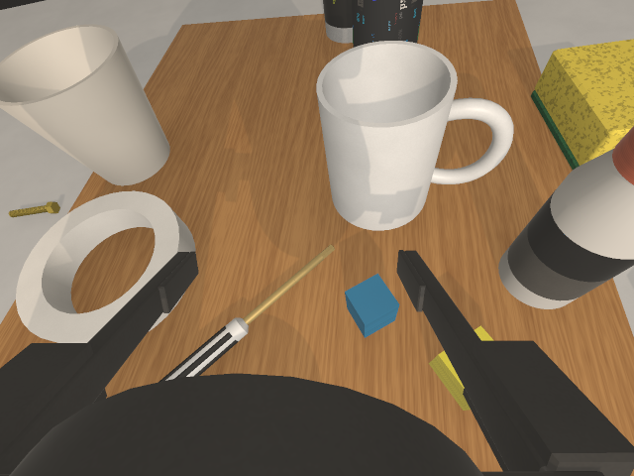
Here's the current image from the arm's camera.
<question>Give me the depth of the bottle at (577, 233). (Unit: mm)</question>
<answer>128 millimeters</answer>
<question>distance from camera to the block at (371, 304), in mm?</question>
<answer>164 millimeters</answer>
<question>how far away is the mug at (400, 152) from the camera in this shot
(Unit: mm)</question>
<answer>156 millimeters</answer>
